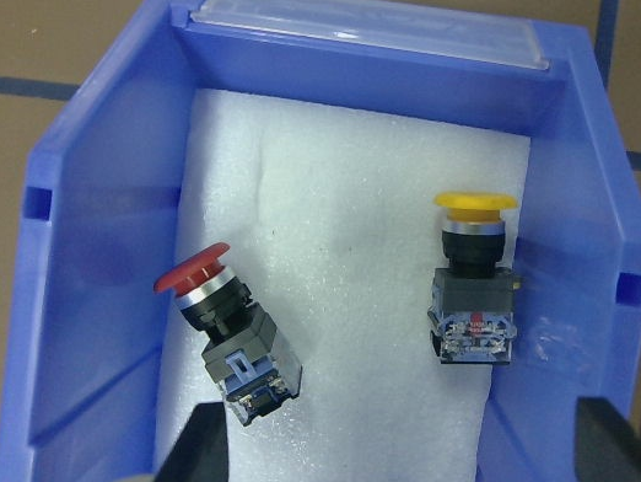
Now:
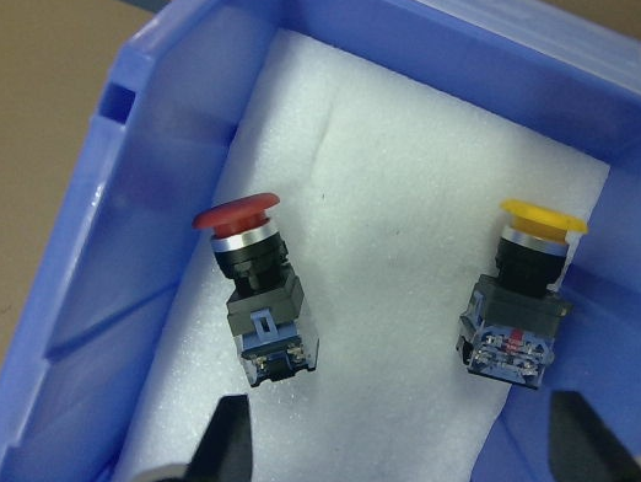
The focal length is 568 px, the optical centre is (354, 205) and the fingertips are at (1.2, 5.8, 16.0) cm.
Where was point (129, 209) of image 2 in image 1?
[86, 291]
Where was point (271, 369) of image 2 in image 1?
[259, 405]
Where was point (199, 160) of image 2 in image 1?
[148, 229]
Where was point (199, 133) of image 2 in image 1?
[139, 205]
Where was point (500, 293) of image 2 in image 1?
[451, 282]
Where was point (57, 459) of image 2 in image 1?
out of view
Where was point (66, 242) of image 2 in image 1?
[24, 337]
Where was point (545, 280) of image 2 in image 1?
[492, 260]
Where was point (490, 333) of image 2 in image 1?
[452, 322]
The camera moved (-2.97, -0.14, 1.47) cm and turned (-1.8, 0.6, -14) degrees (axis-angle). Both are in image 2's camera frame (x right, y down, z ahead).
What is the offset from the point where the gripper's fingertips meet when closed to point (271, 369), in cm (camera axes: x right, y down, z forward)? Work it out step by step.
Same point in image 1: (259, 405)
Lens distortion: small
Without the rotation = (259, 405) rotated by (1.8, -0.6, 14) degrees = (211, 356)
Parallax in x = 211 - 271 = -60 px
Pixels from centre = 211 - 354 = -143 px
Depth = (focal length * move right - pixels from centre * move ahead) / parallax = (568 * (-2.97) - (-143) * 1.47) / (-60) = (-1686.96 - (-210.21)) / (-60) = -1476.75 / (-60) = 24.6 cm
Right of the camera = (x - centre x) * depth / focal length = (271 - 354) * 24.6 / 568 = -3.6 cm
Down from the camera = (y - centre y) * depth / focal length = (369 - 205) * 24.6 / 568 = 7.1 cm
Offset = (right, down, depth) - fingertips = (-3.6, 7.1, 24.6) - (1.2, 5.8, 16.0) = (-4.8, 1.3, 8.6) cm
Between the fingers? no
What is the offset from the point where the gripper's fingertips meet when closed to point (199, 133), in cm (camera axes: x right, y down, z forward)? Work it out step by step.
Same point in image 1: (139, 205)
Lens distortion: small
Without the rotation = (139, 205) rotated by (1.8, -0.6, 14) degrees = (140, 134)
Parallax in x = 140 - 199 = -59 px
Pixels from centre = 140 - 354 = -214 px
Depth = (focal length * move right - pixels from centre * move ahead) / parallax = (568 * (-2.97) - (-214) * 1.47) / (-59) = (-1686.96 - (-314.58)) / (-59) = -1372.38 / (-59) = 23.3 cm
Right of the camera = (x - centre x) * depth / focal length = (199 - 354) * 23.3 / 568 = -6.4 cm
Down from the camera = (y - centre y) * depth / focal length = (133 - 205) * 23.3 / 568 = -3.0 cm
Offset = (right, down, depth) - fingertips = (-6.4, -3.0, 23.3) - (1.2, 5.8, 16.0) = (-7.6, -8.8, 7.3) cm
Between the fingers? no
